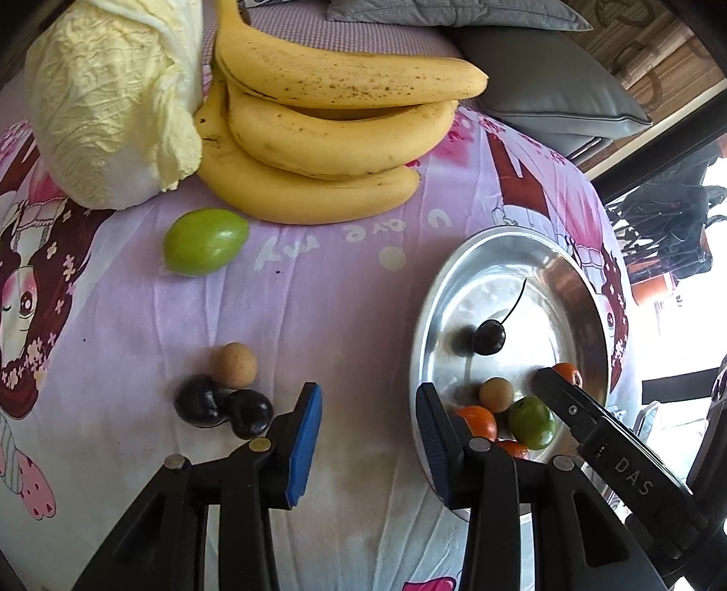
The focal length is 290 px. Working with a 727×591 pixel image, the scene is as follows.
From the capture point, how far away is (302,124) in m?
0.14

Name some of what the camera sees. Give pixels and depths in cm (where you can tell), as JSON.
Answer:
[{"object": "green fruit", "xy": [205, 242], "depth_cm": 13.9}, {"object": "bowl", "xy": [462, 271], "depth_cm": 19.0}, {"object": "napa cabbage", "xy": [109, 101]}, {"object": "bananas", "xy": [322, 148], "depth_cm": 14.4}, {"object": "pink cartoon cloth", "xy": [322, 284], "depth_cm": 18.1}, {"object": "tan longan", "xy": [234, 365], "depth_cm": 13.8}]

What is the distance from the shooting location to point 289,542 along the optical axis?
126mm

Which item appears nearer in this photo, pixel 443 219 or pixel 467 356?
pixel 467 356

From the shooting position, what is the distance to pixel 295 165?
14.7cm

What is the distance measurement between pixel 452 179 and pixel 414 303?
132mm

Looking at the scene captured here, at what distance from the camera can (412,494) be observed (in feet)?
0.52

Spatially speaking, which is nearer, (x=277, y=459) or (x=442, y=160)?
(x=277, y=459)

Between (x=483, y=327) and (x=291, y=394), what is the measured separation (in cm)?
13.3

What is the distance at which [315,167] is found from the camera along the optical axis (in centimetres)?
15.0

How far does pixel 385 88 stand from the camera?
5.23 inches

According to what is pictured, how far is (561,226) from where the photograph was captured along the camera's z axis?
11.03 inches

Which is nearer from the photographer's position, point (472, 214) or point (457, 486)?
point (457, 486)

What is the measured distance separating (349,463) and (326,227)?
156 millimetres

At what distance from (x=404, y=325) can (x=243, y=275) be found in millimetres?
108

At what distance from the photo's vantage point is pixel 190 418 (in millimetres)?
126

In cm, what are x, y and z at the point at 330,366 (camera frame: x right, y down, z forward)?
(-2.0, 4.2, 16.8)

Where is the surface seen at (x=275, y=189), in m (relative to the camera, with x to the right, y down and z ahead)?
(-0.053, -0.065, 0.162)
